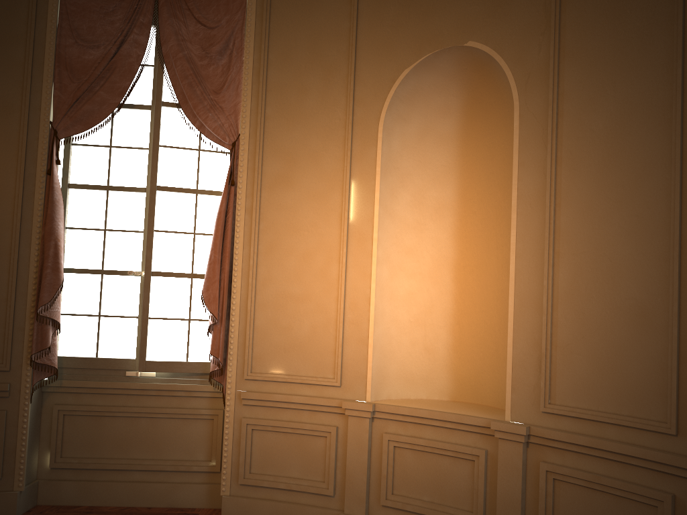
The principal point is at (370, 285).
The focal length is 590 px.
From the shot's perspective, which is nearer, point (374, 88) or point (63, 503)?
point (374, 88)

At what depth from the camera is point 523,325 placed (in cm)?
331

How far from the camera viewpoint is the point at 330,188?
404 cm

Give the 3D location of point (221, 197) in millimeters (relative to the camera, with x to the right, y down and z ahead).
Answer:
(-1113, -650, 4418)

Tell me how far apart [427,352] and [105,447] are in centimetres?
242

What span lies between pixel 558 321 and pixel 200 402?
104 inches

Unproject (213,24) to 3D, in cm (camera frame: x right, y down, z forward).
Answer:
(-112, -185, 423)

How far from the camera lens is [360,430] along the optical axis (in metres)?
3.79

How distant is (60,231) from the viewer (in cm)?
404

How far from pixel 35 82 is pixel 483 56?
3038 mm

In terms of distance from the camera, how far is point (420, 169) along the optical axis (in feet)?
13.5

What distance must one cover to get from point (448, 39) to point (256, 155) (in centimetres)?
149

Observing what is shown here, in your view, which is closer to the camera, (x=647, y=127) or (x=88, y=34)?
(x=647, y=127)

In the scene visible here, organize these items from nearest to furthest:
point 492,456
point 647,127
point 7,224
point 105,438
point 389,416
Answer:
point 647,127, point 492,456, point 389,416, point 7,224, point 105,438

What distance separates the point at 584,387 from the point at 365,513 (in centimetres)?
161

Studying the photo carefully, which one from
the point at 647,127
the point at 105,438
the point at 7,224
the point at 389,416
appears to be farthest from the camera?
the point at 105,438

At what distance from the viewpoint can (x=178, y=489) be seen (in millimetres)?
4289

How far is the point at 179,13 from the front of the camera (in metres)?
4.30

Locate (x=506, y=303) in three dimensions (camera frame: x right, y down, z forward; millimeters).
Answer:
(856, 117, 3765)

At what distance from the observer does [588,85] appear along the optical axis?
10.3 ft

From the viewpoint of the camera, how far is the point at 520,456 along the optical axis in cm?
321

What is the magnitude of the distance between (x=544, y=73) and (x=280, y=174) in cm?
184

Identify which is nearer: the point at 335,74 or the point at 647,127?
the point at 647,127
